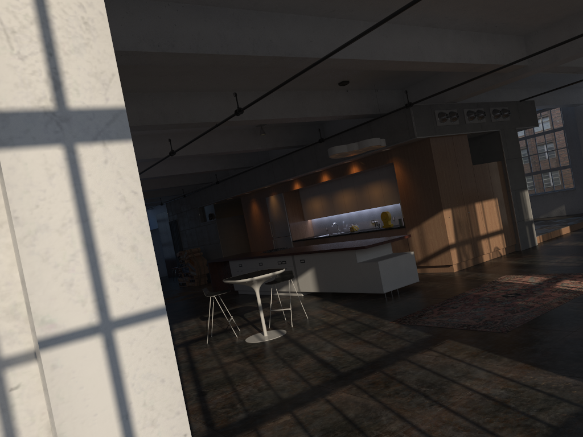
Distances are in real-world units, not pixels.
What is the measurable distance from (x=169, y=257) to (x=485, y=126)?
1754 centimetres

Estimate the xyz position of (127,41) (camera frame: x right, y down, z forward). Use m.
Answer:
(-1.73, -1.75, 4.69)

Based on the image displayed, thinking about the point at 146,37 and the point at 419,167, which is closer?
the point at 146,37

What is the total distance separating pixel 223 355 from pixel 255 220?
930cm

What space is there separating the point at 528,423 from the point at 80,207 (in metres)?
3.12

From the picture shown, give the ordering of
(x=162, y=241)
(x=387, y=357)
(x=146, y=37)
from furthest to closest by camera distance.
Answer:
(x=162, y=241), (x=387, y=357), (x=146, y=37)

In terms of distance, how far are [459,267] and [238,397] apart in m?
6.37

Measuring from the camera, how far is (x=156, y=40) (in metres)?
4.85

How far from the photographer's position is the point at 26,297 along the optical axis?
1.58 m

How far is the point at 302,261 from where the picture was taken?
410 inches

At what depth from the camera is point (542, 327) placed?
5383 mm

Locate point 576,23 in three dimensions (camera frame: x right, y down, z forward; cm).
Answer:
(413, -324, 792)

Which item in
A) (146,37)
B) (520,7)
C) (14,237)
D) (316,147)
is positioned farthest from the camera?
(316,147)

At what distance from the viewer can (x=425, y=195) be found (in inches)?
403

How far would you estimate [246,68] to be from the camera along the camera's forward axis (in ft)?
24.5

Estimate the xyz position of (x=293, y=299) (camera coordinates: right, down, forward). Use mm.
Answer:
(-407, 1458, 10572)

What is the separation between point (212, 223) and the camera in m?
17.4

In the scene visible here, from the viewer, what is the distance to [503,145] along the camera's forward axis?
36.5ft

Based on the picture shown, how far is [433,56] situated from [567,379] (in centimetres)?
491

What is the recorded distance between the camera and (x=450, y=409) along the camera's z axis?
3813 mm

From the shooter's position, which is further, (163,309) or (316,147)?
(316,147)

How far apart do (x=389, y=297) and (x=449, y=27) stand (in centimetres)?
438

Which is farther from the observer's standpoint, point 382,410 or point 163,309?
point 382,410
